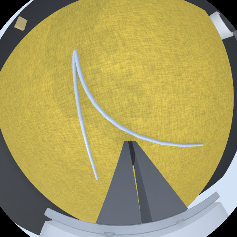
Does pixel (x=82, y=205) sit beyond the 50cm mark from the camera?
No.

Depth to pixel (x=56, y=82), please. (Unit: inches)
About 3.9in.

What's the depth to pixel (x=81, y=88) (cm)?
About 10.1cm.

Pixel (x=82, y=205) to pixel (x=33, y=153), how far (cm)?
About 24.0cm.

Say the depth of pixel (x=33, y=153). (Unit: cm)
About 13.8cm.

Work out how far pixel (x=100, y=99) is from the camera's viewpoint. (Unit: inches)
About 4.1in.

